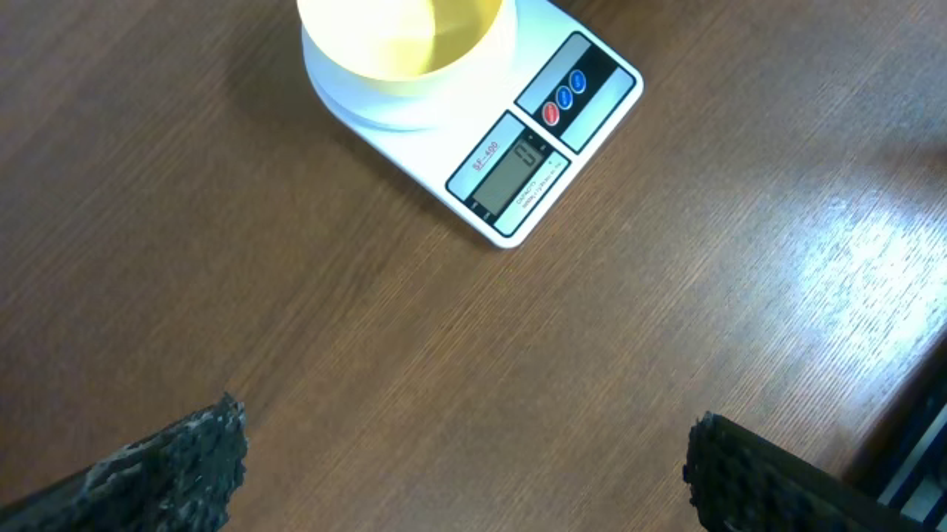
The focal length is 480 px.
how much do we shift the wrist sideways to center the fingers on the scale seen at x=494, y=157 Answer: Right: 1.4 cm.
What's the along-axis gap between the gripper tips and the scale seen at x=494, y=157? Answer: 24.5 cm.
